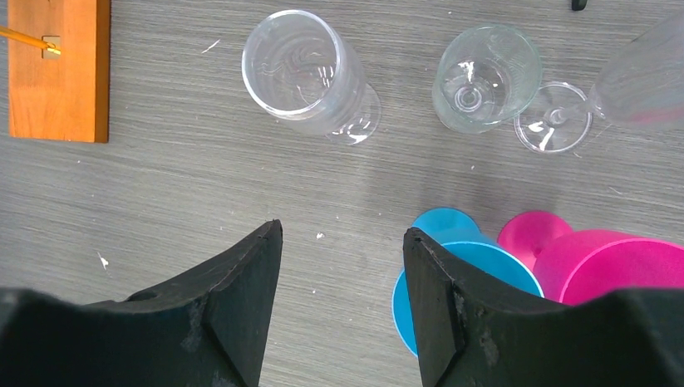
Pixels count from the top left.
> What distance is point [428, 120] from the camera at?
About 35.8 centimetres.
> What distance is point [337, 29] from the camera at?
About 36.9 centimetres.
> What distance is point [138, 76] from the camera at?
About 41.8 centimetres.
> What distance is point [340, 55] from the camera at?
About 19.1 centimetres.
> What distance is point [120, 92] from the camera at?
About 42.4 centimetres.
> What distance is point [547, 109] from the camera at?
About 33.5 centimetres.
